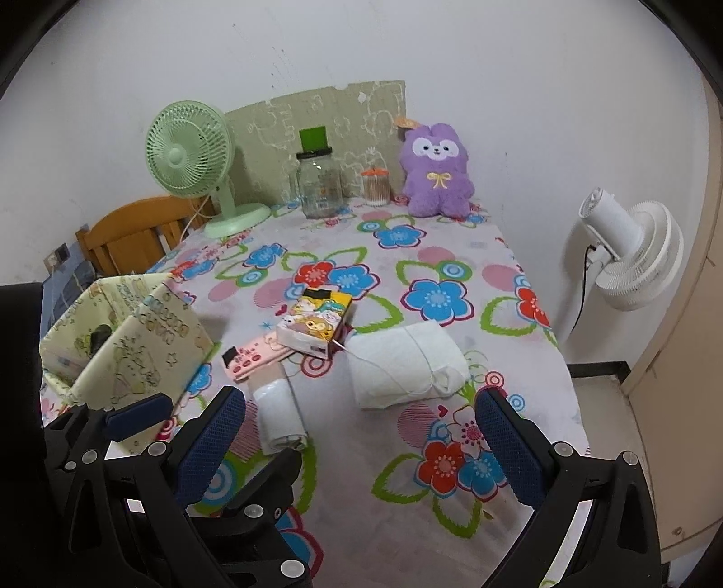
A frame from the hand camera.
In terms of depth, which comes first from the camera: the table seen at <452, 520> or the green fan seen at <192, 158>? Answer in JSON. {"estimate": "table"}
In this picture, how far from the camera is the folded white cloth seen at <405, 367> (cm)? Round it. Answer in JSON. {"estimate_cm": 20}
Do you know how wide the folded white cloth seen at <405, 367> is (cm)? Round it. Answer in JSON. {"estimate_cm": 9}
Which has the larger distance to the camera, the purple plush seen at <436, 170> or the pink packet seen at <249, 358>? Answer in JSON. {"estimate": "purple plush"}
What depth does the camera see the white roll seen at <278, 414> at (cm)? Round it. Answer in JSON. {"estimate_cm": 19}
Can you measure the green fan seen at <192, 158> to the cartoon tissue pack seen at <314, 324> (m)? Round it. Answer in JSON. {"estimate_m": 0.43}
